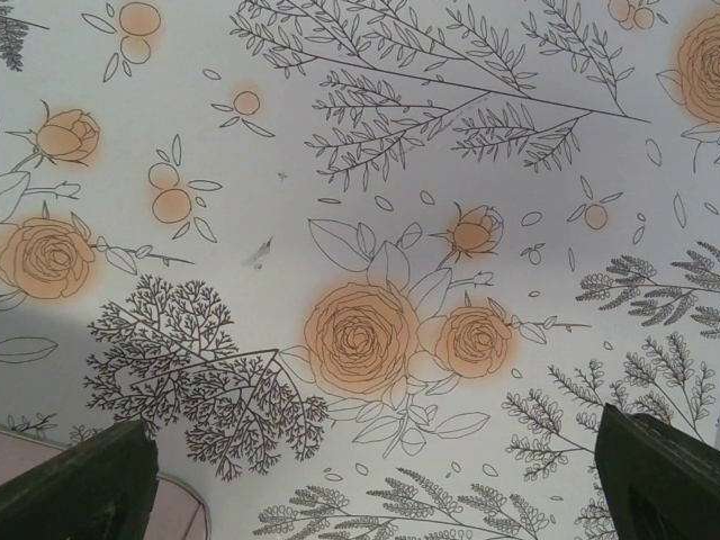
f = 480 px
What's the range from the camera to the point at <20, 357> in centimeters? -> 16 centimeters
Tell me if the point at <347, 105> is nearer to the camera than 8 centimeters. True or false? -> False
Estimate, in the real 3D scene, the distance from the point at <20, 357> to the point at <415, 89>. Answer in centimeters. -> 16 centimeters
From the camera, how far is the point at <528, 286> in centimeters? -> 18 centimeters
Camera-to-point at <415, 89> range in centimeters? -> 17 centimeters
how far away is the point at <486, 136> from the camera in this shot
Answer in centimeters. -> 17 centimeters
